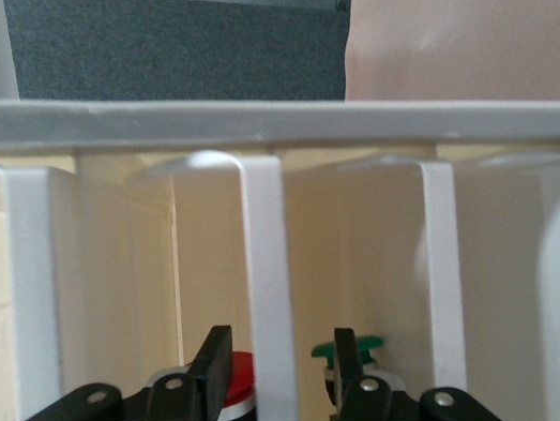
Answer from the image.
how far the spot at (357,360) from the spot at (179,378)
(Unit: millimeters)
55 mm
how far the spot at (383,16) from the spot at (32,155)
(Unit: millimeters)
383 mm
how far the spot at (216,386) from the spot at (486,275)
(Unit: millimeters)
159 mm
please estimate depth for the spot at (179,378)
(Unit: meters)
0.121 m
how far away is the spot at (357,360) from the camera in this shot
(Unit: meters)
0.134 m
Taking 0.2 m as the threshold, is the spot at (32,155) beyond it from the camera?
No
